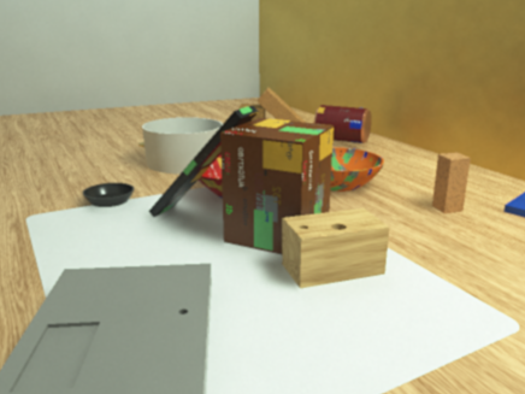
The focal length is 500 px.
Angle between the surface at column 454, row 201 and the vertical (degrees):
0 degrees
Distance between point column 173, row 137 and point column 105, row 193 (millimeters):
149 millimetres
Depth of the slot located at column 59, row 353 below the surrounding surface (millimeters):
3 millimetres
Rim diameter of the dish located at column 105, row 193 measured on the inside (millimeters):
66 millimetres
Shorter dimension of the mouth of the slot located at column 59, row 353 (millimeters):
40 millimetres
